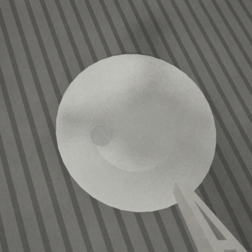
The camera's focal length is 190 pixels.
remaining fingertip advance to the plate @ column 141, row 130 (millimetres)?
108 millimetres.
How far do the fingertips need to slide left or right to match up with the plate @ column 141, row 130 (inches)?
Right 2.1 inches.
